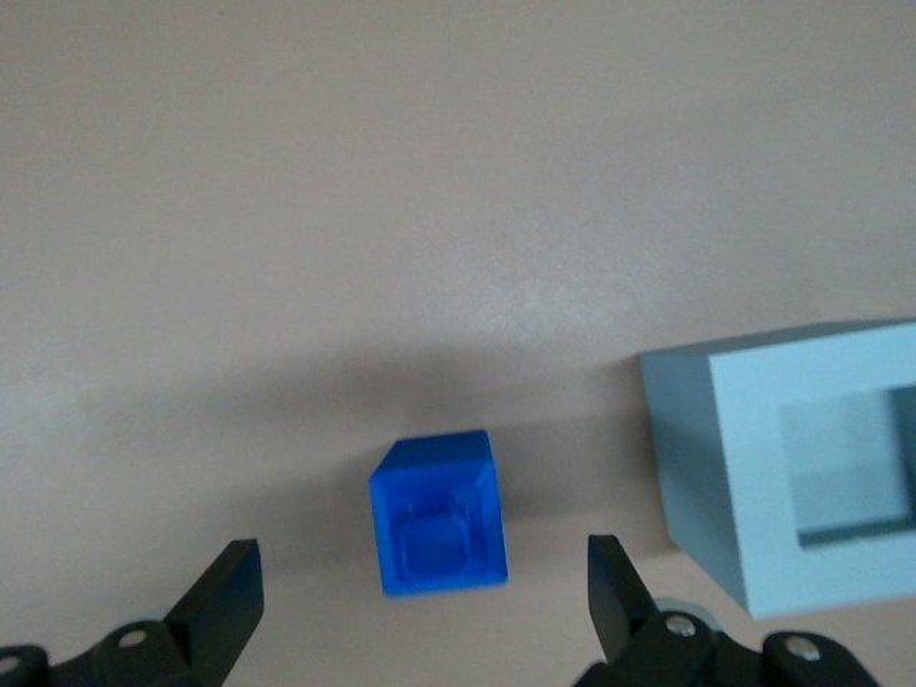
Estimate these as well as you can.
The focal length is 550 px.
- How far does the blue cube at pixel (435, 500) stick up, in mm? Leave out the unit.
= 75
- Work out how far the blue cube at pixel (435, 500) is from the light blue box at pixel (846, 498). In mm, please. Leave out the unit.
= 181
